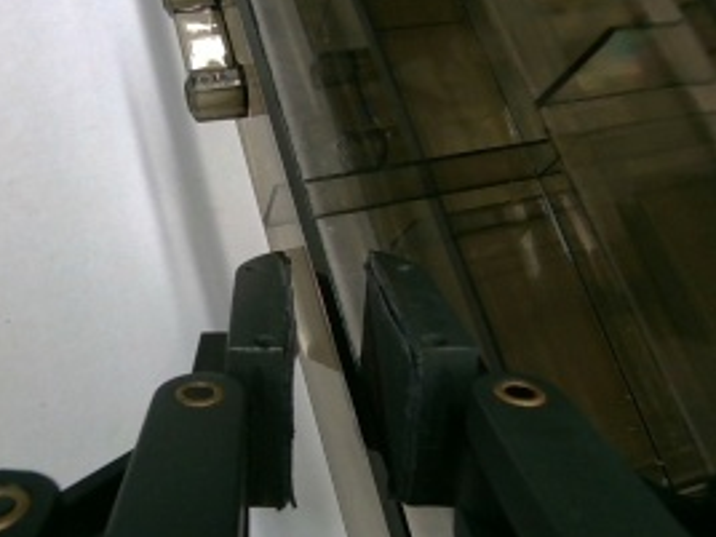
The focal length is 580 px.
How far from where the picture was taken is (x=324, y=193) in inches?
6.16

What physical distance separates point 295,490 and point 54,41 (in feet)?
0.459

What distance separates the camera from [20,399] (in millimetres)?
125

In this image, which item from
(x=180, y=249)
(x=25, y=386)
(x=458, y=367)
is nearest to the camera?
(x=458, y=367)

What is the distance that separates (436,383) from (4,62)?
0.152 m

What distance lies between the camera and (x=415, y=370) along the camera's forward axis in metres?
0.072

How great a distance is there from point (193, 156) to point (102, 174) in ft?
0.083

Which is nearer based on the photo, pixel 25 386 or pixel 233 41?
pixel 233 41

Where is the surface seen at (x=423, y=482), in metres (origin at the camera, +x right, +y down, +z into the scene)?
(0.008, 0.027, 0.074)

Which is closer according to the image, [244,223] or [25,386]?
[25,386]

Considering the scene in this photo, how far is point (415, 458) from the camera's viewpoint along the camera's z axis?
0.243ft

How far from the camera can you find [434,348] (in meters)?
0.071

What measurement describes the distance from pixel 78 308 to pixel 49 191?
3.3cm

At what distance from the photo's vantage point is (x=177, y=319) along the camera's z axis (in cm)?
14.2

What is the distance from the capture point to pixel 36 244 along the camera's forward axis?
5.39 inches

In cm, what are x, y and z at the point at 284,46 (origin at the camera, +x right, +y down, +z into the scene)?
(-2.2, -6.6, 17.1)

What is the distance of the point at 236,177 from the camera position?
159 millimetres
